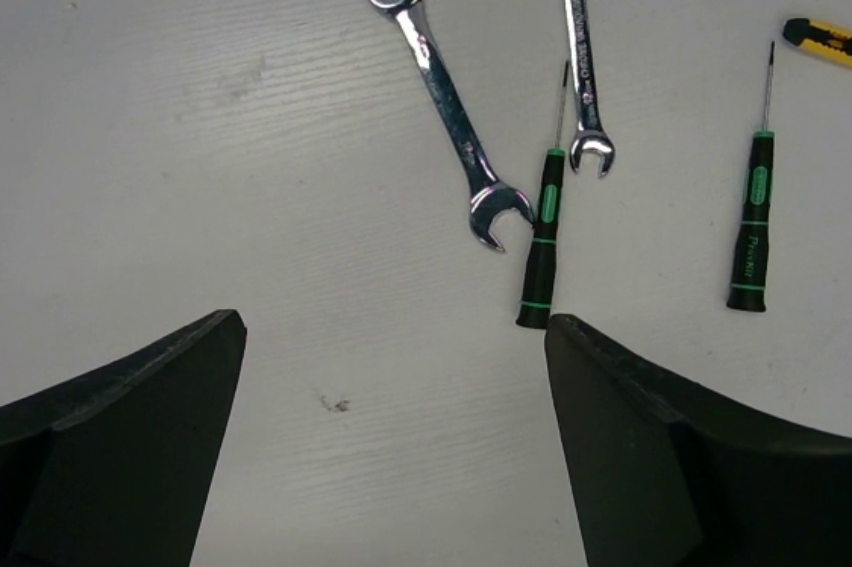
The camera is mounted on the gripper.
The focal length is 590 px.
**What forward advance puts the fingertips level with the screwdriver at (543, 256), in centimeters?**
roughly 12.1 cm

**Estimate how much forward motion is left before the fingertips draw even with the wrench at (400, 2). (in centimeters)**
roughly 22.5 cm

**How far ahead of your fingertips is the yellow utility knife, counting only the way the gripper faces, in centimeters?**
roughly 20.4 cm

**Left of the end effector or right of it, where's the screwdriver at (543, 256)?**
right

**How much do the fingers need to go left or right to get in line with the yellow utility knife, in centimeters?**
23.0 cm right

